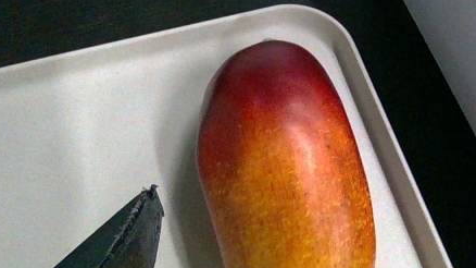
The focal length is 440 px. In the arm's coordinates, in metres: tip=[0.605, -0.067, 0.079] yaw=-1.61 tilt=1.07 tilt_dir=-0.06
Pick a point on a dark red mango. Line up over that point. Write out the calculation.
Dark red mango: at (286, 195)
Going straight down, the gripper lands at: (321, 235)
Error right in the image: about -0.010 m
Error up in the image: about 0.012 m
Image right, in the arm's axes = (cos(yaw), sin(yaw)) = (cos(-1.61), sin(-1.61)) = (-0.039, -0.999)
Image up, in the arm's axes = (-sin(yaw), cos(yaw)) = (0.999, -0.039)
Move = error right * image right + error up * image up = -0.010 * (-0.039, -0.999) + 0.012 * (0.999, -0.039) = (0.012, 0.010) m
Target = tip + move = (0.605, -0.067) + (0.012, 0.010) = (0.617, -0.057) m
Length of the move = sqrt(0.012^2 + 0.010^2) = 0.016 m
Lined up already (within 0.02 m)? 0.016 < 0.02, so yes
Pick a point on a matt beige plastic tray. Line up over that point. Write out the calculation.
Matt beige plastic tray: at (37, 151)
Going straight down, the gripper lands at: (321, 235)
Error right in the image: about -0.125 m
Error up in the image: about 0.050 m
Image right, in the arm's axes = (cos(yaw), sin(yaw)) = (cos(-1.61), sin(-1.61)) = (-0.039, -0.999)
Image up, in the arm's axes = (-sin(yaw), cos(yaw)) = (0.999, -0.039)
Move = error right * image right + error up * image up = -0.125 * (-0.039, -0.999) + 0.050 * (0.999, -0.039) = (0.055, 0.123) m
Target = tip + move = (0.605, -0.067) + (0.055, 0.123) = (0.660, 0.056) m
Length of the move = sqrt(0.055^2 + 0.123^2) = 0.135 m
Lined up already (within 0.02 m)? 0.135 >= 0.02, so no
